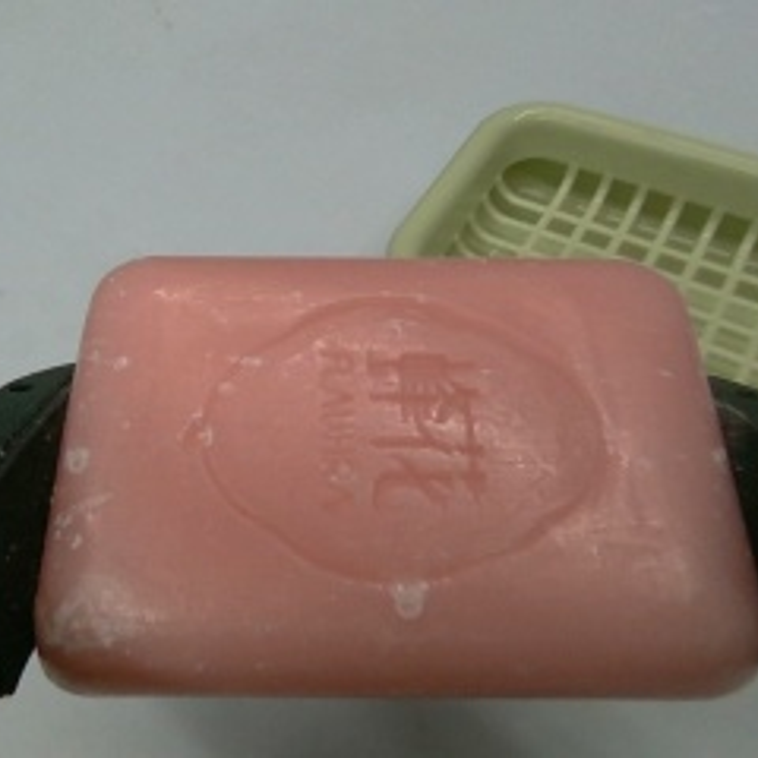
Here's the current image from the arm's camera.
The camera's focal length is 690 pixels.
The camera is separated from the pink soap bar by 71 mm.
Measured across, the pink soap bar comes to 48 mm.
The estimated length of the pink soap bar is 72 mm.
